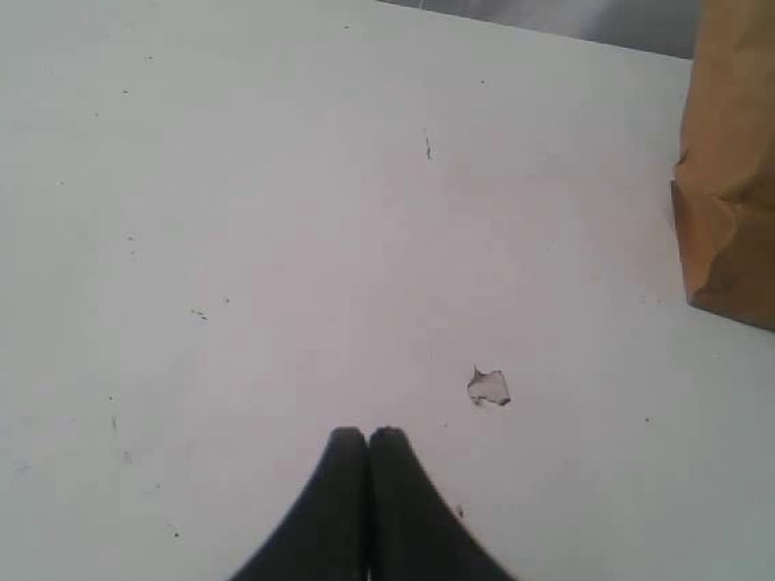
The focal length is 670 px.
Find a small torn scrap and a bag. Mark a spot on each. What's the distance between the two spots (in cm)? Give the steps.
Small torn scrap: at (487, 386), depth ≈ 31.9 cm
Bag: at (736, 187), depth ≈ 36.2 cm
Offset across the image ≈ 17.2 cm
Depth offset = 36.2 - 31.9 = 4.3 cm
Total distance = √(offset across the image² + depth offset²) = √(17.2² + 4.3²) = 17.7 cm
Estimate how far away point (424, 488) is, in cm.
9.4
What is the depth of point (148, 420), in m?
0.27
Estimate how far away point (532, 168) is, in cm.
47.6
